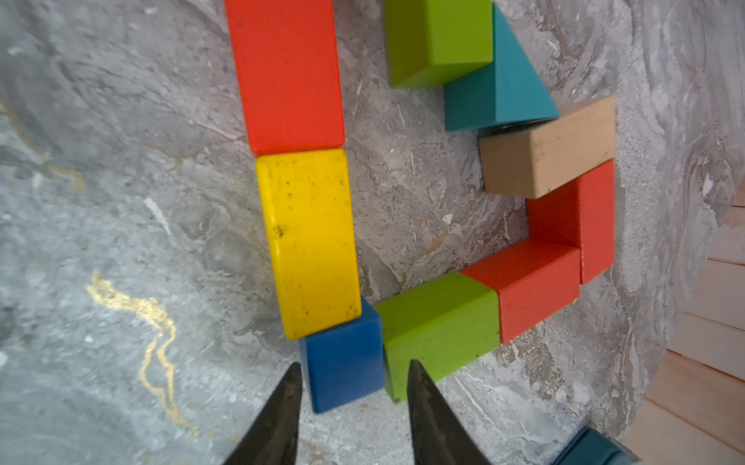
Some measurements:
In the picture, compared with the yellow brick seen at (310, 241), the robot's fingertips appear lower.
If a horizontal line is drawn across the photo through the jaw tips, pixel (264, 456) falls below it.
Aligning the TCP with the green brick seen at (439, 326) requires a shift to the right.
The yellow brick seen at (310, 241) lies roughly 50 mm from the fingertips.
